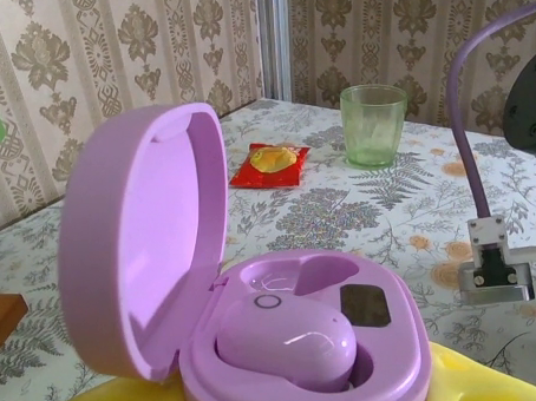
> If the lid's image x-coordinate (increasing rightward) were mistakenly reported using the green cup's, would the value be too large or too small?
Too large
> Mirror this picture across its vertical midline: is the lilac charging case at <146, 295> now left or right of centre?
Right
> Looking at a transparency of this image from the side where it reads correctly, is the lid to the left or right?
Left
> Which is safer from a crop that removes the bottom part of the photo, the green cup or the lid?
The green cup
> To slide the lilac charging case at <146, 295> to the nearest side edge of the photo, which way should it move, right or left?
Left
> Does reaching the lid with the camera take a longer move than reaching the red packet at <272, 165>?
No
